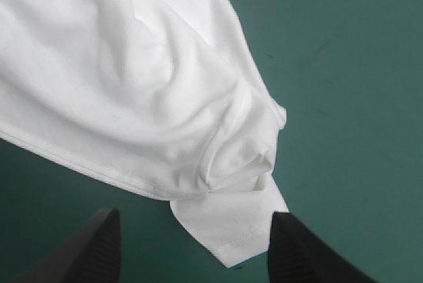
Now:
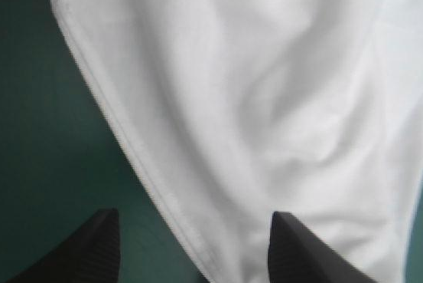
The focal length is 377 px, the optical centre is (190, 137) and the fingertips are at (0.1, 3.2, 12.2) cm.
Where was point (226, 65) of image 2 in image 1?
[74, 70]
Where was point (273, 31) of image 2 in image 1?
[81, 28]
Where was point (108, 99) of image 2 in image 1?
[29, 142]
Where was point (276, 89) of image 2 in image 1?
[110, 59]
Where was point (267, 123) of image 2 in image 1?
[120, 83]
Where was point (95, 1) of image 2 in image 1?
out of view
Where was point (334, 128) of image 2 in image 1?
[164, 54]
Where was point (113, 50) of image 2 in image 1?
[10, 112]
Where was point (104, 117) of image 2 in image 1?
[35, 153]
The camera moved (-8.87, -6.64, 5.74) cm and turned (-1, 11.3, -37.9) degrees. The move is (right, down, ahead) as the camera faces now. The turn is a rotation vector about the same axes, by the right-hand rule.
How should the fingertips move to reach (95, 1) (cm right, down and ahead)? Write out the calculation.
Same point in image 1: out of view, so can't triangulate
Depth by eye ≈ 16.6 cm
Right of the camera = (x - centre x) · depth / focal length = (95 - 190) · 16.6 / 377 = -4.2 cm
Down from the camera = (y - centre y) · depth / focal length = (1 - 137) · 16.6 / 377 = -6.0 cm
From the fingertips = (right, down, depth) - fingertips = (-4.2, -6.0, 16.6) - (0.1, 3.2, 12.2) = (-4.3, -9.2, 4.4) cm
Would the fingertips close on that exact spot? no
